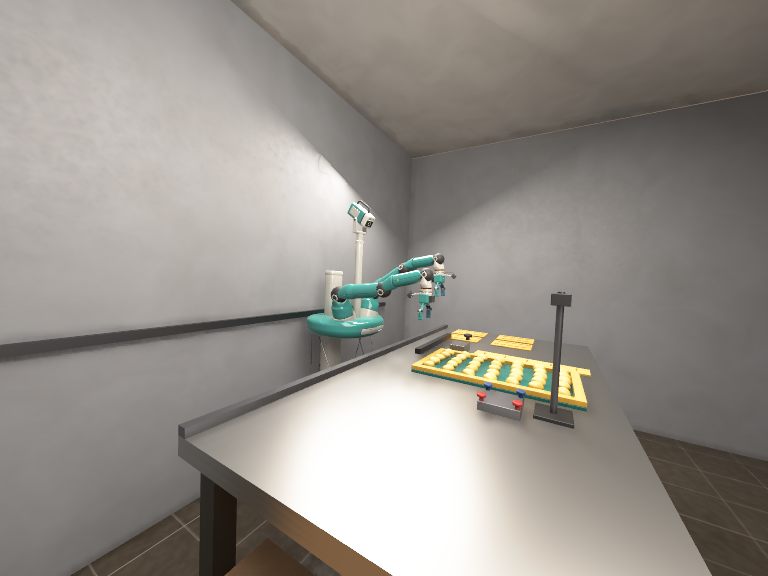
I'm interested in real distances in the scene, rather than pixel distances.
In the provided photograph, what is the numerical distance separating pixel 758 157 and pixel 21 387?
437.8 cm

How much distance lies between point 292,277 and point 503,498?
179.1 centimetres

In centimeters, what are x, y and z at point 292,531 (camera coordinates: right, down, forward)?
(-15.3, 40.6, 47.5)

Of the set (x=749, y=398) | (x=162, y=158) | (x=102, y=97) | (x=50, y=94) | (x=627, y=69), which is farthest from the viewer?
(x=749, y=398)

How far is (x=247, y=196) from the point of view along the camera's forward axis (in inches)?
66.62

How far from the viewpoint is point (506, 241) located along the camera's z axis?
2.981m

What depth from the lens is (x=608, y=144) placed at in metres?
2.540

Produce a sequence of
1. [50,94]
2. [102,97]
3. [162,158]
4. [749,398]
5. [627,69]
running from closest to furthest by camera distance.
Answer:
[50,94] → [102,97] → [162,158] → [627,69] → [749,398]

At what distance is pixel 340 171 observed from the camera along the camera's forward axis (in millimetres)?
2393

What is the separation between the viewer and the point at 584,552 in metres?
0.420

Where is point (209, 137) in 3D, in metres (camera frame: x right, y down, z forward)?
(-0.913, -0.788, 1.492)

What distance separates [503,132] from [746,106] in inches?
66.53

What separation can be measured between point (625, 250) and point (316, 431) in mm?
2971

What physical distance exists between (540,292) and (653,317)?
86.0cm

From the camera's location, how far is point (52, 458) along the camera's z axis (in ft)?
3.537

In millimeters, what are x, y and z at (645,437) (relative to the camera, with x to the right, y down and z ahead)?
(2164, 1237, 2358)

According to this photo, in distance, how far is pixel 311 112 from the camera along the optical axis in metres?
2.082

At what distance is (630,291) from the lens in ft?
8.129

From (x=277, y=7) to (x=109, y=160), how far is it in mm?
1282

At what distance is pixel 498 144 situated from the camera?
300.7 centimetres

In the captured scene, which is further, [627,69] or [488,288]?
[488,288]

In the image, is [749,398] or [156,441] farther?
[749,398]

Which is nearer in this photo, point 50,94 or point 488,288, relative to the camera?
point 50,94
